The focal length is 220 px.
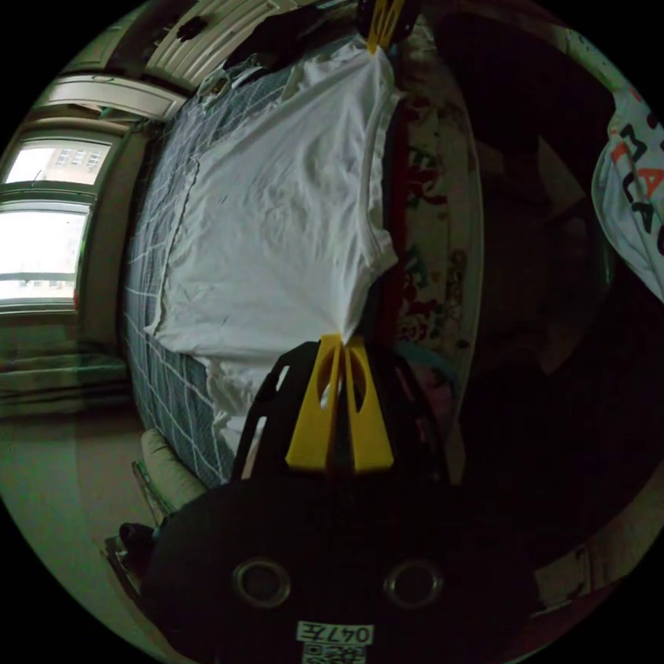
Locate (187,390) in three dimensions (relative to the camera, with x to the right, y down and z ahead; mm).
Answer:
(-392, 156, 498)

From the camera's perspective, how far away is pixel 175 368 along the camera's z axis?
21.11 inches

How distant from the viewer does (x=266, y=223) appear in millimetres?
307

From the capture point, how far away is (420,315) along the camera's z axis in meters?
0.20

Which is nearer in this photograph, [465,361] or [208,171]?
[465,361]

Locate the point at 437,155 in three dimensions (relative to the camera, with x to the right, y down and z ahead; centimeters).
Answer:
(12.2, -21.0, 18.7)

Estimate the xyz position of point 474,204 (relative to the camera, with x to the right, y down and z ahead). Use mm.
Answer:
(165, -152, 194)

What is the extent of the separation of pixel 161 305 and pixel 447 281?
0.73 metres

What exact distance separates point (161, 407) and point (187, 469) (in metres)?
0.28

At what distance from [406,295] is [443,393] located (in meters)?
0.11

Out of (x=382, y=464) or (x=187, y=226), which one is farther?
(x=187, y=226)

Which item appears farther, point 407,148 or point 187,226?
point 187,226

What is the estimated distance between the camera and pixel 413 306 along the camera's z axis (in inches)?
8.13

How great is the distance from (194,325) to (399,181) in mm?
466

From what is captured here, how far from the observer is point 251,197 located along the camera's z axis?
330 mm

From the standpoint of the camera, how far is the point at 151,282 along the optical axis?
0.69m

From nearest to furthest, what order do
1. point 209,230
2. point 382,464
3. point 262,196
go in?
point 382,464, point 262,196, point 209,230

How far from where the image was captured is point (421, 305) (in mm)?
204

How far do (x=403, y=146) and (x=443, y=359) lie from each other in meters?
0.25

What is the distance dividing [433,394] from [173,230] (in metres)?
0.81

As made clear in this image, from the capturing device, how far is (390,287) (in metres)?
0.21

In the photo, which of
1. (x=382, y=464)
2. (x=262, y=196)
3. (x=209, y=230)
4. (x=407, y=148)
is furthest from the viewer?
(x=209, y=230)

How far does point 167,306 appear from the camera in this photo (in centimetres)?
52.2
